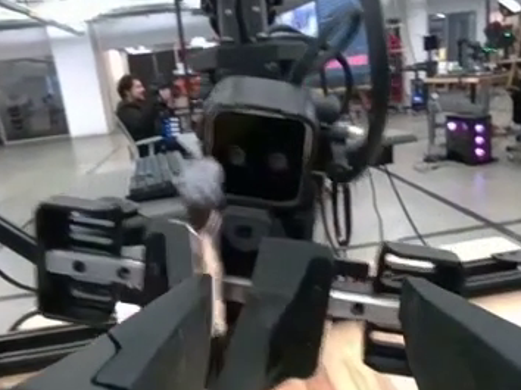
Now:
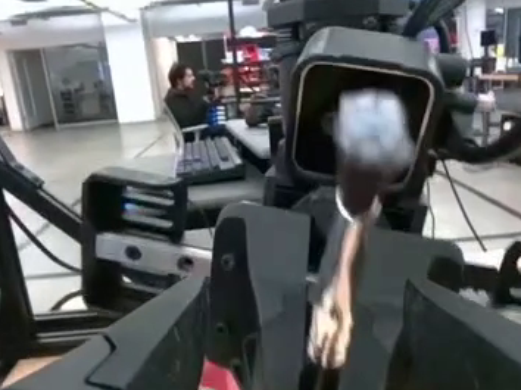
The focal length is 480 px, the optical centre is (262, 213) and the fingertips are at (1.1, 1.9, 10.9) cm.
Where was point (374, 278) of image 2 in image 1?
[266, 276]
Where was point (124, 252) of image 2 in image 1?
[71, 266]
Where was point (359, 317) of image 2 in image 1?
[250, 306]
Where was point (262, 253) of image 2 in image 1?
[179, 262]
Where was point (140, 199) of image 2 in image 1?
[84, 221]
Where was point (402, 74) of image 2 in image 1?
[282, 117]
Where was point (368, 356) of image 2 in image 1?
[252, 337]
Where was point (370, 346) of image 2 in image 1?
[254, 328]
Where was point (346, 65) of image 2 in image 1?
[242, 111]
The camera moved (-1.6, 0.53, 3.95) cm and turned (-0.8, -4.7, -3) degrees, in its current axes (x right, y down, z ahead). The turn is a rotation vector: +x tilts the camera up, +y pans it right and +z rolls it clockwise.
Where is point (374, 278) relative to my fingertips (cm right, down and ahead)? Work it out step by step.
In image 1: (266, 276)
Lens distortion: small
With the camera's turn undone = (266, 276) rotated by (0.8, 4.7, 3) degrees = (302, 271)
Parallax in x = 302 - 374 = -72 px
Pixels from centre = 302 - 262 = 40 px
Depth = (focal length * move right - pixels from centre * move ahead) / parallax = (480 * (-1.6) - 40 * 3.95) / (-72) = (-768 - 158) / (-72) = -926 / (-72) = 12.9 cm
Right of the camera = (x - centre x) * depth / focal length = (374 - 262) * 12.9 / 480 = 3.0 cm
Down from the camera = (y - centre y) * depth / focal length = (278 - 213) * 12.9 / 480 = 1.7 cm
From the fingertips = (right, down, depth) - fingertips = (3.0, 1.7, 12.9) - (1.1, 1.9, 10.9) = (1.9, -0.2, 2.0) cm
Would the fingertips close on that exact spot? no
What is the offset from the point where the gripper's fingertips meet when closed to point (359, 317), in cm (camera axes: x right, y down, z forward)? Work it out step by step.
In image 1: (250, 306)
Lens distortion: small
With the camera's turn undone = (250, 306) rotated by (0.8, 4.7, 3) degrees = (285, 299)
Parallax in x = 285 - 359 = -74 px
Pixels from centre = 285 - 262 = 23 px
Depth = (focal length * move right - pixels from centre * move ahead) / parallax = (480 * (-1.6) - 23 * 3.95) / (-74) = (-768 - 90.85) / (-74) = -858.85 / (-74) = 11.6 cm
Right of the camera = (x - centre x) * depth / focal length = (359 - 262) * 11.6 / 480 = 2.3 cm
Down from the camera = (y - centre y) * depth / focal length = (317 - 213) * 11.6 / 480 = 2.5 cm
From the fingertips = (right, down, depth) - fingertips = (2.3, 2.5, 11.6) - (1.1, 1.9, 10.9) = (1.2, 0.6, 0.7) cm
Would the fingertips close on that exact spot? yes
